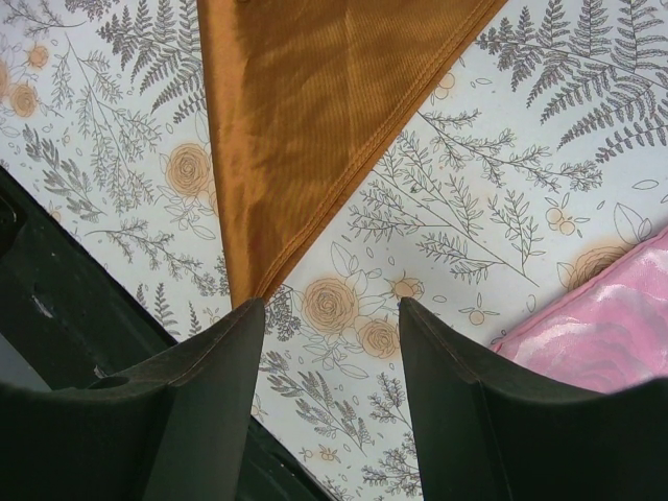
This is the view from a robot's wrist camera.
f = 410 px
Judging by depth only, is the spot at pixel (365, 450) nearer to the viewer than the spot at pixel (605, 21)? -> no
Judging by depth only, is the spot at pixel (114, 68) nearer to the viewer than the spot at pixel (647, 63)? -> no
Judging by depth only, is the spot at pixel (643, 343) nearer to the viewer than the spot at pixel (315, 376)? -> yes
